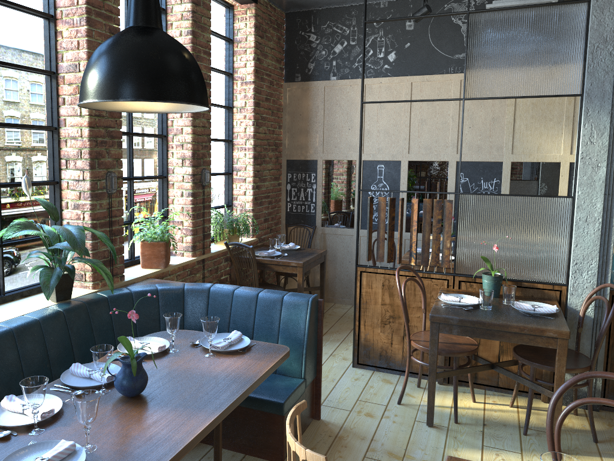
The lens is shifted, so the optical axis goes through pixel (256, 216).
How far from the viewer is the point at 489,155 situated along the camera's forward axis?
5.28m

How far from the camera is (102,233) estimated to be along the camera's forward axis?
317 cm

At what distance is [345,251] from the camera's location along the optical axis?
236 inches

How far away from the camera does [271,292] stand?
3332 millimetres

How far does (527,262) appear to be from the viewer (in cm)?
367

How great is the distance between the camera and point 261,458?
2941 mm

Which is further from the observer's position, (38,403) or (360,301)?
(360,301)

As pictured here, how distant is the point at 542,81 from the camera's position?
3530mm

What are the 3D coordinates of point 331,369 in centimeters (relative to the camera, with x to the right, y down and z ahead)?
(59, 121, 419)

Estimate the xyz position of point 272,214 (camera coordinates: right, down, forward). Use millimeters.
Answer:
(179, -26, 6020)

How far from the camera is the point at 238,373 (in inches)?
97.7

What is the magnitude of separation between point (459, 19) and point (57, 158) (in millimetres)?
4143

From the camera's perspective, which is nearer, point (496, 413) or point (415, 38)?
point (496, 413)

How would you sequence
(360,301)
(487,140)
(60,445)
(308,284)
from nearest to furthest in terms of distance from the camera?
(60,445)
(360,301)
(487,140)
(308,284)

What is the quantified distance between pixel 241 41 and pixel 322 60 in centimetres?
102

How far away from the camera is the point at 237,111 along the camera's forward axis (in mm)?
5505

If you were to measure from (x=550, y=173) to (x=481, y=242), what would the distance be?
6.17ft

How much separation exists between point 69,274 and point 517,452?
2.74m

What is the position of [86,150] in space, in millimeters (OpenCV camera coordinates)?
(-1062, -413, 3283)

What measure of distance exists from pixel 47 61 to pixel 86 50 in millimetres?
283

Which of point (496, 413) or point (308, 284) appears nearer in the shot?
point (496, 413)

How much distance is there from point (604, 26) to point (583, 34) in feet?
0.41

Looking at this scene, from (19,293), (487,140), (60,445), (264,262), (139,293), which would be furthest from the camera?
(487,140)
